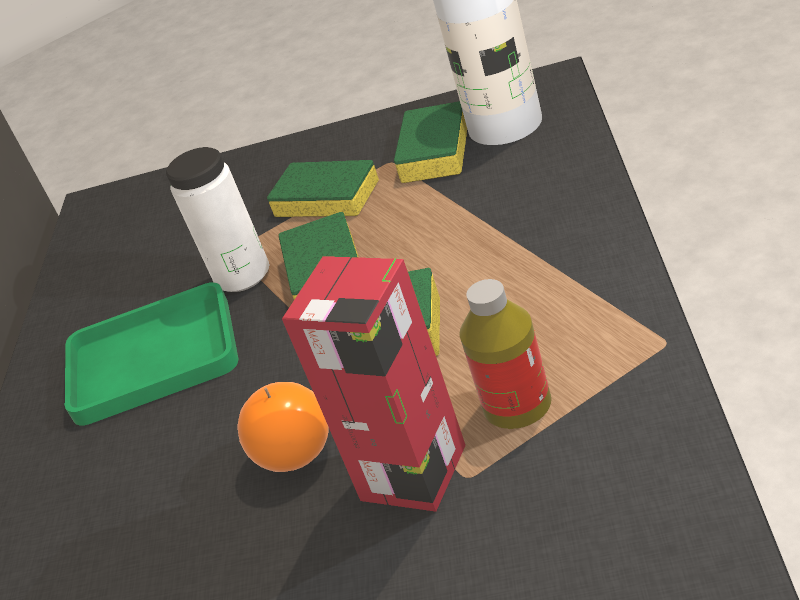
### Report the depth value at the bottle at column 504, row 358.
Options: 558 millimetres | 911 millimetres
911 millimetres

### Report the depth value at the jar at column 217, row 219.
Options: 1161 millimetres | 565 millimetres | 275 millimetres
1161 millimetres

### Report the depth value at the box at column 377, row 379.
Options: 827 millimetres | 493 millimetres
827 millimetres

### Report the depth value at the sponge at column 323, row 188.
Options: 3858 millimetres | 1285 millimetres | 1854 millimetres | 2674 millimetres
1285 millimetres

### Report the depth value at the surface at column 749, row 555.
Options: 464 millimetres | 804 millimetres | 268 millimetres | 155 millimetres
804 millimetres

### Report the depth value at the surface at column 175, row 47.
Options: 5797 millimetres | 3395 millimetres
3395 millimetres

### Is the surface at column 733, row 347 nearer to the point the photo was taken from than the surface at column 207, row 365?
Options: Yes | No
No

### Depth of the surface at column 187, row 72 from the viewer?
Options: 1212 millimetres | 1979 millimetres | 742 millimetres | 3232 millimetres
3232 millimetres

